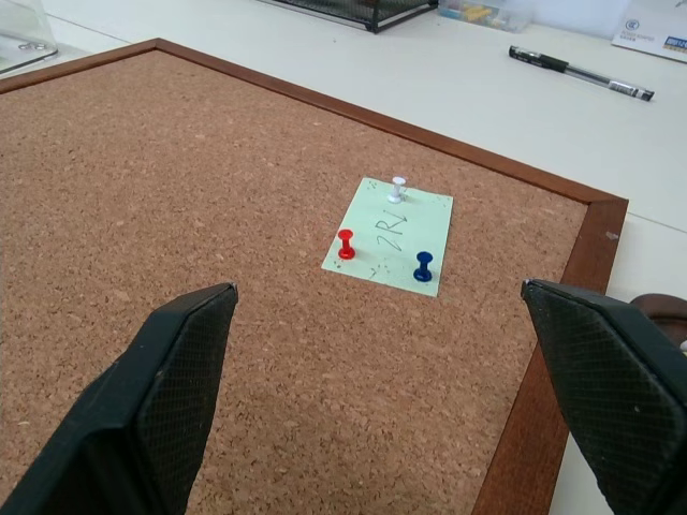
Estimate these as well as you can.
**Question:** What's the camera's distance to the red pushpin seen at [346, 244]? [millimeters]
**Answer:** 184

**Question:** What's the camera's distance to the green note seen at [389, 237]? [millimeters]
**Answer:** 199

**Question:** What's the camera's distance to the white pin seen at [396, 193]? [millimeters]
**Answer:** 220

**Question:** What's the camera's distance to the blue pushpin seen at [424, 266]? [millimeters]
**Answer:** 177

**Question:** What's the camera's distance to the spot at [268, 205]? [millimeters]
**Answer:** 211

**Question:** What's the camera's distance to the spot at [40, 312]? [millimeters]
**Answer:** 155

